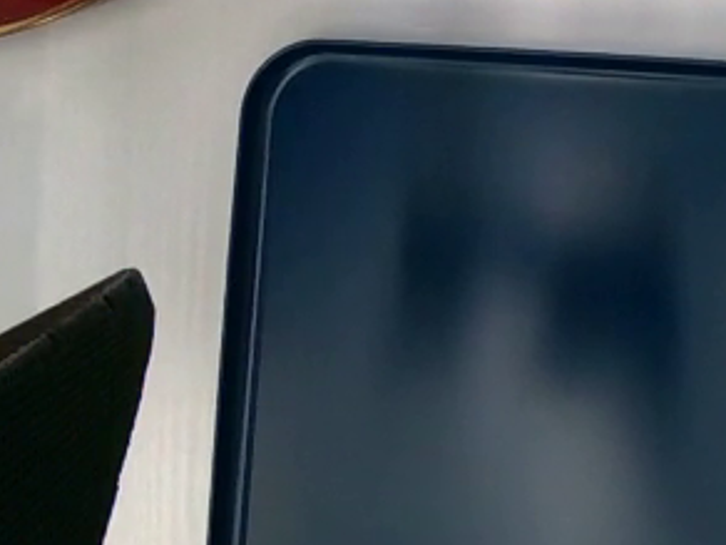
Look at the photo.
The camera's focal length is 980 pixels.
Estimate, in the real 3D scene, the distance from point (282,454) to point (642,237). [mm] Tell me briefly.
About 120 millimeters.
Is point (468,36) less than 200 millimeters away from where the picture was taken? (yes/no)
no
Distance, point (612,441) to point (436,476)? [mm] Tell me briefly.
50 millimeters or so.
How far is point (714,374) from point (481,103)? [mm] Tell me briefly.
About 96 millimeters apart.
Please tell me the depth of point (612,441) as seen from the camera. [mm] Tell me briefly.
Maybe 262 millimeters.
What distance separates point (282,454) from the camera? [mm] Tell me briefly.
Maybe 290 millimeters.
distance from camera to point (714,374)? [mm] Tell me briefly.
Depth: 253 millimeters.
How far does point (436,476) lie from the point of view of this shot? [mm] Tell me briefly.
Close to 277 millimeters.
